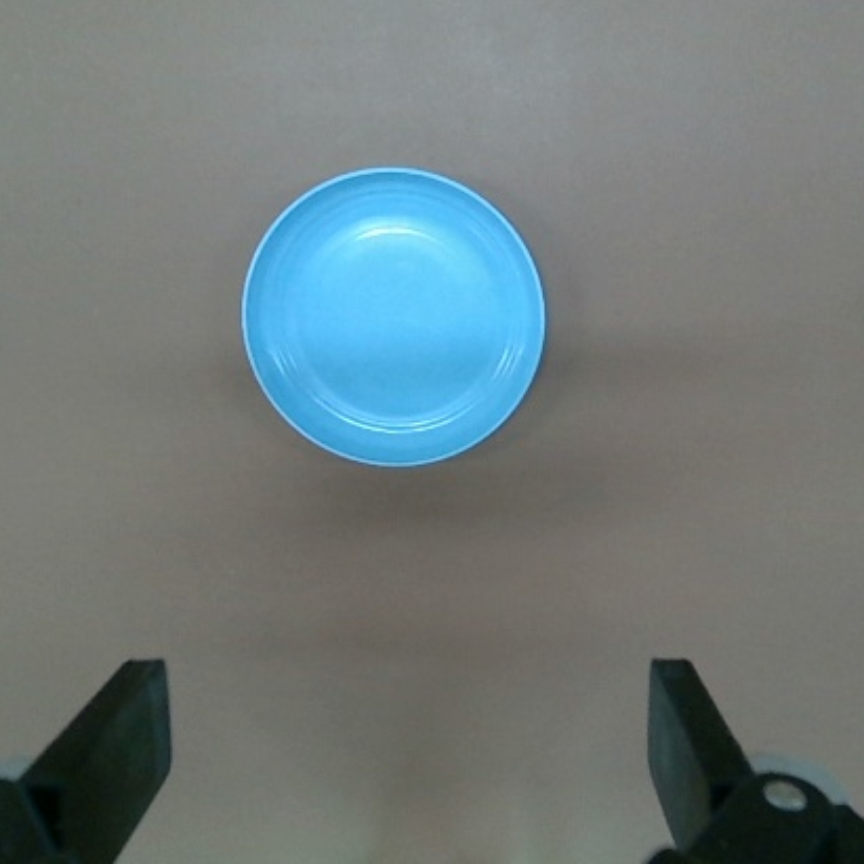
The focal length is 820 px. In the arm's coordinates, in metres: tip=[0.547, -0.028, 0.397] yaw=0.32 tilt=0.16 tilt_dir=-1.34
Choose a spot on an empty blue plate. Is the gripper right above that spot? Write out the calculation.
Empty blue plate: at (394, 316)
Where the gripper would land: (454, 317)
Offset right in the image ≈ -0.041 m
Offset up in the image ≈ 0.001 m
Image right, in the arm's axes = (cos(yaw), sin(yaw)) = (cos(0.32), sin(0.32)) = (0.949, 0.315)
Image up, in the arm's axes = (-sin(yaw), cos(yaw)) = (-0.315, 0.949)
Move = offset right × image right + offset up × image up = -0.041 × (0.949, 0.315) + 0.001 × (-0.315, 0.949) = (-0.039, -0.012) m
Goal = tip + move = (0.547, -0.028) + (-0.039, -0.012) = (0.508, -0.040) m
Distance to move = √((-0.039)² + (-0.012)²) = 0.041 m
Lined up (within 0.02 m)? 0.041 ≥ 0.02, so no
